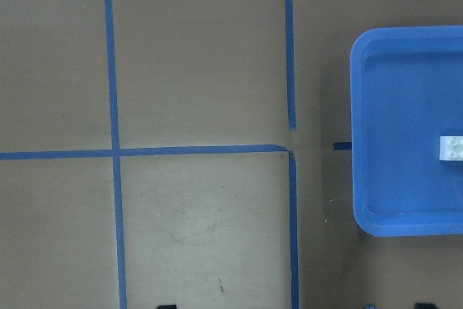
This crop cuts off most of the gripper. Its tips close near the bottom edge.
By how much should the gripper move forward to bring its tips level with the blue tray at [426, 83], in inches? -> 14.8 in
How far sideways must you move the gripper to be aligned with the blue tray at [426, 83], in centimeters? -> 19.9 cm right
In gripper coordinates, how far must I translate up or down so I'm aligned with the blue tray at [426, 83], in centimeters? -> 13.3 cm up
